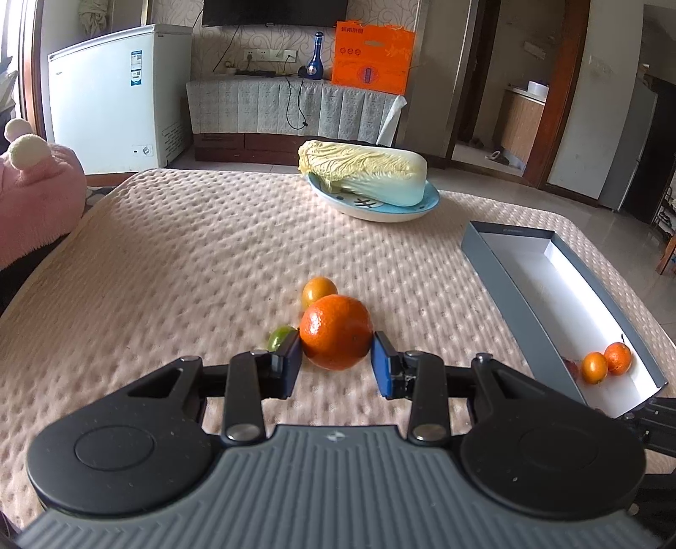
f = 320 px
need distance the spot at pixel (434, 65) to the spot at pixel (523, 112)
(Unit: feet) Just the number. 4.9
the camera and the spot at pixel (523, 112) less than 20 ft apart? yes
closer one? the spot at pixel (433, 125) / the spot at pixel (105, 137) spot at pixel (105, 137)
Camera distance of the spot at pixel (434, 65)? (Unit: feet) Just the number. 5.6
How far is the spot at pixel (345, 156) from me, looking through this camera? (Unit: feet) Just the number. 1.4
